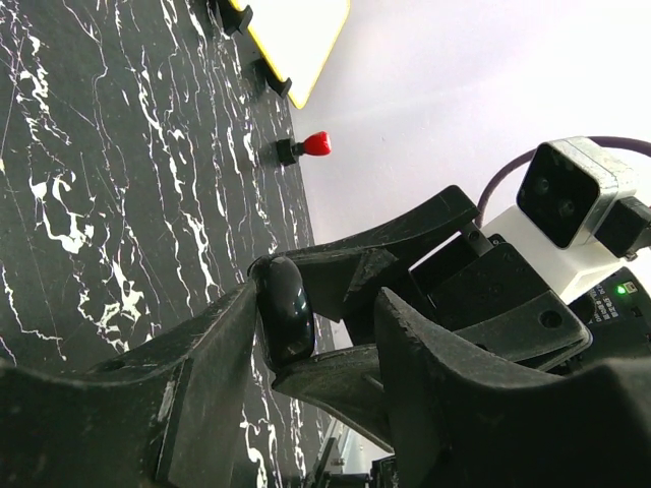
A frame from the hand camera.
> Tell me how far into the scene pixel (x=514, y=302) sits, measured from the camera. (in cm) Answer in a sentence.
Pixel (x=514, y=302) has a depth from the camera of 18.5 centimeters.
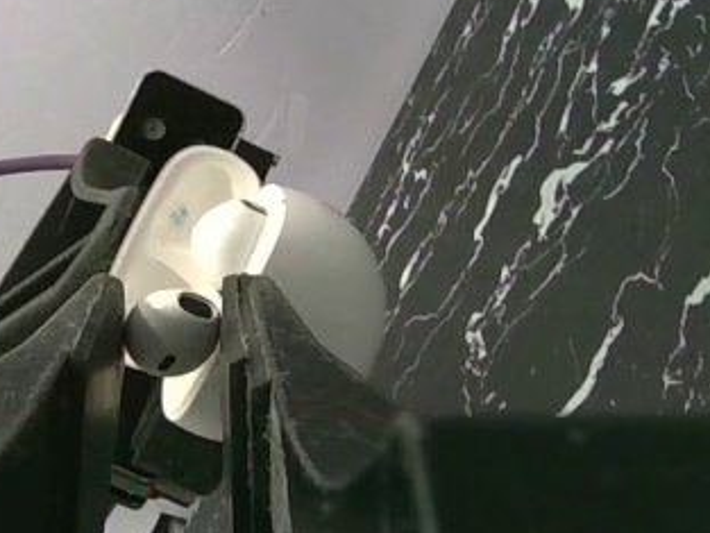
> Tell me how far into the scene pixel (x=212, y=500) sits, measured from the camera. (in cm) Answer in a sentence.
Pixel (x=212, y=500) has a depth from the camera of 70.2 centimeters.
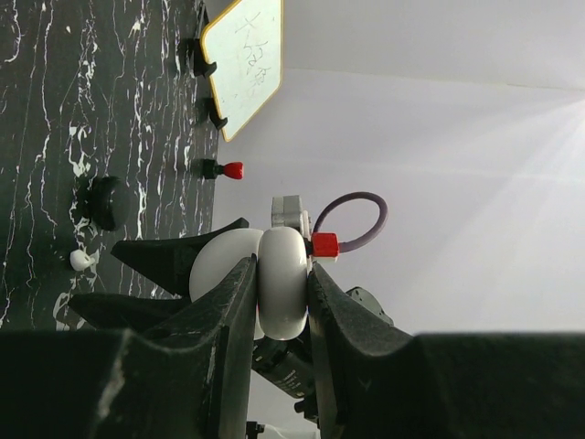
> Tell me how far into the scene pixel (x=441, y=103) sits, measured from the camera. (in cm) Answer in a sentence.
Pixel (x=441, y=103) has a depth from the camera of 89.4 centimeters.
